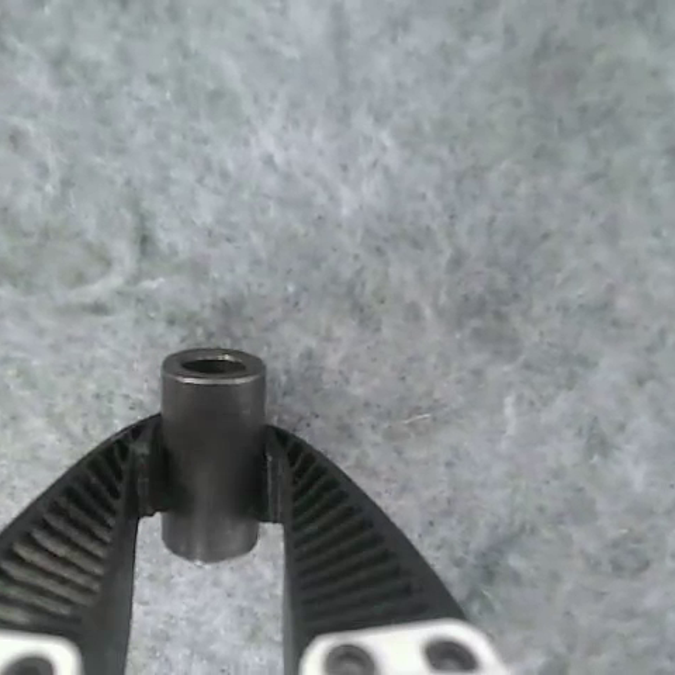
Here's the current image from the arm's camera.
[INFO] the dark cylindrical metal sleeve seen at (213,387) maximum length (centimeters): 3.9
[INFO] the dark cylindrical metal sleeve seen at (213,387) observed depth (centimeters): 10.9
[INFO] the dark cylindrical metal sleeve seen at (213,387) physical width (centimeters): 1.7
